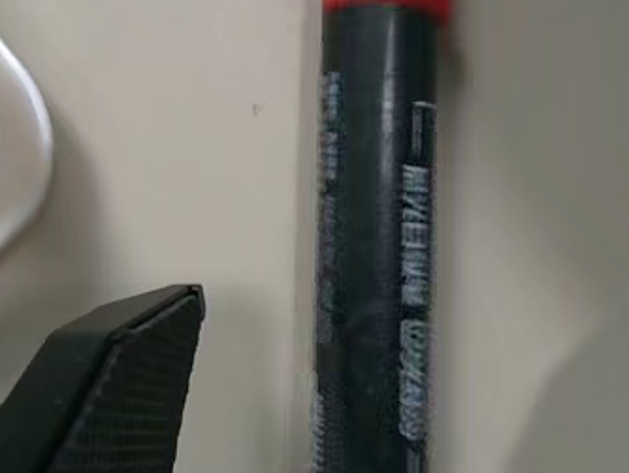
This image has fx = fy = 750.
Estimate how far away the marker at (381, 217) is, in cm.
10.9
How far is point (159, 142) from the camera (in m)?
0.119
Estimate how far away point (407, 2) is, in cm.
10.8
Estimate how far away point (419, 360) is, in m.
0.108
